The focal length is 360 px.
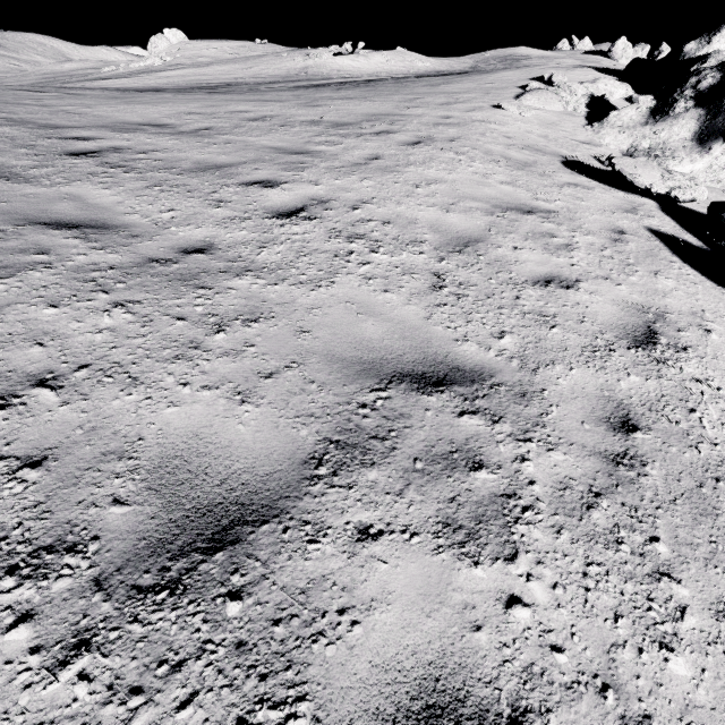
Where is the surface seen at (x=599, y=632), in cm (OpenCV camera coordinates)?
(102, 116, 156)

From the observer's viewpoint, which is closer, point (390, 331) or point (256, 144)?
point (390, 331)

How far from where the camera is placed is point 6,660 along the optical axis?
1237 mm

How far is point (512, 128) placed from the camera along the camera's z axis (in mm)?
8906

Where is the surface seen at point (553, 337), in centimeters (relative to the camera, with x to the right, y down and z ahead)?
(174, -23, 331)

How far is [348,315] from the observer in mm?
3205

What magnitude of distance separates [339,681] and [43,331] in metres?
2.79

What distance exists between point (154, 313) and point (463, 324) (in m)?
2.60

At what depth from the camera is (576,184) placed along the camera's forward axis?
6910 millimetres

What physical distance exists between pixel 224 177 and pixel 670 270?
622cm

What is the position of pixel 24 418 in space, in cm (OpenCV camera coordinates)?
(-183, 30, 197)

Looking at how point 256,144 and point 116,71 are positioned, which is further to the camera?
point 116,71

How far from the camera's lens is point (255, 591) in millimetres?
1493

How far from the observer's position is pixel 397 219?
472cm

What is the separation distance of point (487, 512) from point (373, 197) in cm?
449

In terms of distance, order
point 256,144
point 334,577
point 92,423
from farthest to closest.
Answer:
point 256,144 → point 92,423 → point 334,577

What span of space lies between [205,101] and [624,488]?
1343cm

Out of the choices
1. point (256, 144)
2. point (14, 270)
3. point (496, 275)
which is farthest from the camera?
point (256, 144)

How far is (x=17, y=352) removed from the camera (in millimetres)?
2316

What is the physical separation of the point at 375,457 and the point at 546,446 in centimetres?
113

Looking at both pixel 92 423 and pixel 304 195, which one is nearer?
pixel 92 423

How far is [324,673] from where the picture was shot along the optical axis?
1.33m

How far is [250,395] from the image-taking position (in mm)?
2318
